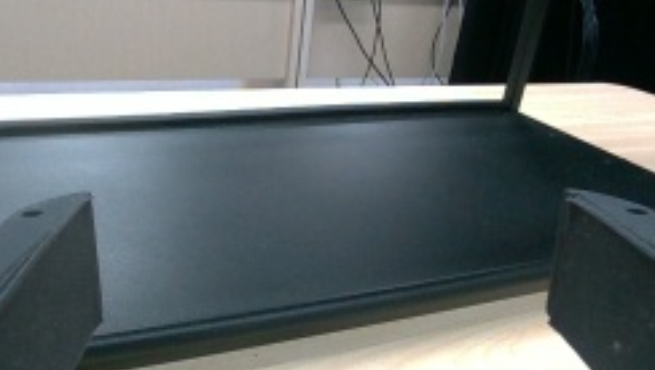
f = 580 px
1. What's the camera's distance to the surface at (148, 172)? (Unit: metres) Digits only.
0.251
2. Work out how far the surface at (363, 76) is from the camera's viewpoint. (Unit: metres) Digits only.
1.632
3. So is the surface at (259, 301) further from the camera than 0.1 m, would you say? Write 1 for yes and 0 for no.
1
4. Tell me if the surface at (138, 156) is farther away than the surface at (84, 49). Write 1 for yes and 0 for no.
0
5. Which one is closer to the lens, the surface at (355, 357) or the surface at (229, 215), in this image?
surface at (355, 357)
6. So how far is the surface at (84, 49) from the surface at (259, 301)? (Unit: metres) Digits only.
1.298
